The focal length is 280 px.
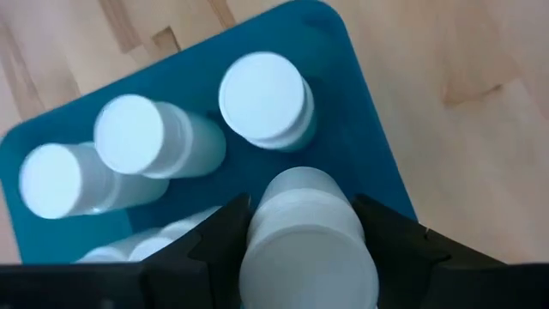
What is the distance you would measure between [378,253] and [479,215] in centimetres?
13.2

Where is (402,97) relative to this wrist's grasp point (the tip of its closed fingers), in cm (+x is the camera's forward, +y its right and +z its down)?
(7.6, 7.4, -5.9)

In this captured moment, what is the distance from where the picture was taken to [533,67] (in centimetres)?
17.0

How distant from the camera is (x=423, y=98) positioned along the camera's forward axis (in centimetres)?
18.2

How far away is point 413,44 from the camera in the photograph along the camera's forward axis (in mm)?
186

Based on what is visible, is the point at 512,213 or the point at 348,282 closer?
the point at 348,282

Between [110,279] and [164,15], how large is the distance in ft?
0.761

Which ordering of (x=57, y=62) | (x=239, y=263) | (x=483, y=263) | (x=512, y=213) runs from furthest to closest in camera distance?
(x=57, y=62) > (x=512, y=213) > (x=239, y=263) > (x=483, y=263)

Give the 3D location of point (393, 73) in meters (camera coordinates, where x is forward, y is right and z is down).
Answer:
(0.187, 0.079, -0.057)

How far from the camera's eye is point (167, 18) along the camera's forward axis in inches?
8.46

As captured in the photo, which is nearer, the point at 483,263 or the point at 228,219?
the point at 483,263

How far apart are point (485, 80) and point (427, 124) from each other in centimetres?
4.4

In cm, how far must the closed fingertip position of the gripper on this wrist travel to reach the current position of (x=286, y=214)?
3.3

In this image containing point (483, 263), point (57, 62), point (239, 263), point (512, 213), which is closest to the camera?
point (483, 263)

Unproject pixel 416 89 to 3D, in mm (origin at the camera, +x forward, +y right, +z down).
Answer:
(184, 93, -45)

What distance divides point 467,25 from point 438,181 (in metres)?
0.104

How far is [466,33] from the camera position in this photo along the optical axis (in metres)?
0.179

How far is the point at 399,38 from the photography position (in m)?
0.188

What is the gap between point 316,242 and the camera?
0.236 feet

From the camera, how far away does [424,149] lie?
180 mm

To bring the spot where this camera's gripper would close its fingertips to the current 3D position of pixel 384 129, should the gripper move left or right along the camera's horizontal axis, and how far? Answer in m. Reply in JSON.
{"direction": "right", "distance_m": 0.062}

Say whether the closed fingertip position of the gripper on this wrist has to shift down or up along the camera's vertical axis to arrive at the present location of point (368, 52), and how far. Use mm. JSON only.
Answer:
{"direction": "up", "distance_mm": 91}

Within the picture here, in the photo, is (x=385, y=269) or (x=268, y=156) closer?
(x=385, y=269)

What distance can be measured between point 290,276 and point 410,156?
14.1 cm

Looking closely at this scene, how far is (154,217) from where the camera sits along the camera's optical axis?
0.687ft

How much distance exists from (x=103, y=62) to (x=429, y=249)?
25.9 centimetres

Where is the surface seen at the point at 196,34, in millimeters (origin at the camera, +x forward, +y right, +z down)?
(208, -60, -92)
